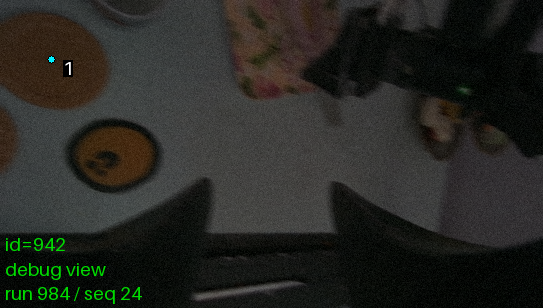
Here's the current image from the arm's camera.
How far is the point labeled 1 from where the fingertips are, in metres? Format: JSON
{"result_m": 0.263}
